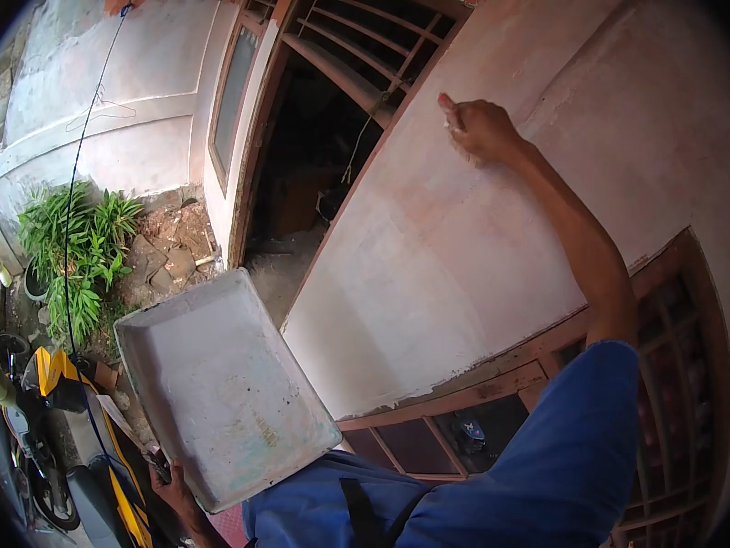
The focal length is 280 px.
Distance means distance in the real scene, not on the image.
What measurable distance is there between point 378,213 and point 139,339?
58.0cm

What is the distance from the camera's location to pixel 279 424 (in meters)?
0.40

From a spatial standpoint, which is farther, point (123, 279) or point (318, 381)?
point (123, 279)

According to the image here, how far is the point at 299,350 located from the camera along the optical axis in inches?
49.37

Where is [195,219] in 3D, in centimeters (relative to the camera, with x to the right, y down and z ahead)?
(-152.8, -48.7, 216.1)

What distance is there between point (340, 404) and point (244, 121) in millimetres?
1395

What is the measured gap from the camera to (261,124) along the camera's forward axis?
1.10 metres

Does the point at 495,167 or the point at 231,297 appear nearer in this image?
the point at 495,167

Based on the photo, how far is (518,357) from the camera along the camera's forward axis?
47.1cm

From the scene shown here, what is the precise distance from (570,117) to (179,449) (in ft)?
2.61

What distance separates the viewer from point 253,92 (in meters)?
1.00

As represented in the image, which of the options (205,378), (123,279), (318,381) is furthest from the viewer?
(123,279)

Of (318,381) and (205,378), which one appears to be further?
(318,381)

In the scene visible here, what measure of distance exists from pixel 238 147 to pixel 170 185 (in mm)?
1216

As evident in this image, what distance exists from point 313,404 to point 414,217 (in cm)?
41.9

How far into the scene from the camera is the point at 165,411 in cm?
33.1

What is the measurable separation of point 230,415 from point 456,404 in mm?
522

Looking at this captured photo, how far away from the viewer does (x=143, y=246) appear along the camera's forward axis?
177.5 centimetres

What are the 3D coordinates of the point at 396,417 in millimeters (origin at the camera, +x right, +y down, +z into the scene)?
(104, 473, 834)

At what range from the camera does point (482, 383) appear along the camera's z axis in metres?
0.55

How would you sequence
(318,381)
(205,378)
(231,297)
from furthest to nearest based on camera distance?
1. (318,381)
2. (231,297)
3. (205,378)

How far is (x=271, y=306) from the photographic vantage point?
7.642ft

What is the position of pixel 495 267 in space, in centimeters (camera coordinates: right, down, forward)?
(23.8, -1.2, 47.2)
